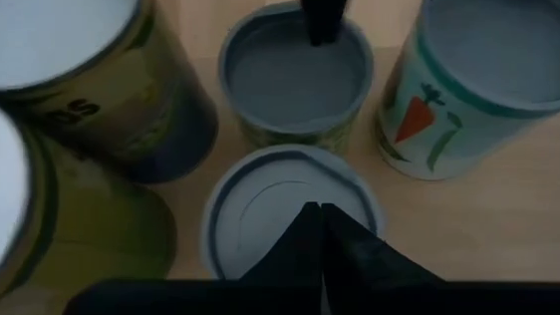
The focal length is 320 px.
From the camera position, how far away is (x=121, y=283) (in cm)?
3.6

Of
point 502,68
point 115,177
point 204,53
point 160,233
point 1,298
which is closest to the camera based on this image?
point 1,298

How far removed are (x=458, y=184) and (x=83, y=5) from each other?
7.39 inches

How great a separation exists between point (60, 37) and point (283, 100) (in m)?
0.078

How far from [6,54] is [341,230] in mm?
109

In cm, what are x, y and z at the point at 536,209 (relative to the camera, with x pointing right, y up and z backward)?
(14.2, -2.9, -16.9)

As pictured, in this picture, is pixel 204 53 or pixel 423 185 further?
pixel 204 53

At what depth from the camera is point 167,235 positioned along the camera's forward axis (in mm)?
166

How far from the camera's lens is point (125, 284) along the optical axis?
0.036 m

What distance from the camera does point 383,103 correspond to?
162mm

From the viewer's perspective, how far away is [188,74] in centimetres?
14.7

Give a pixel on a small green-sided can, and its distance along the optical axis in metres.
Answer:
(294,78), 0.141 metres

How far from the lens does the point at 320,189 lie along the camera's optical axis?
0.408 feet

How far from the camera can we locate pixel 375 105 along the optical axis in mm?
193

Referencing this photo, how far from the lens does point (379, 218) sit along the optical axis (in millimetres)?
113

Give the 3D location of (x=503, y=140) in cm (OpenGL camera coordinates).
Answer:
(8.7, 0.7, -12.1)

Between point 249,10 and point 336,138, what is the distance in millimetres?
178

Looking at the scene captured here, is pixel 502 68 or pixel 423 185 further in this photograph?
pixel 423 185
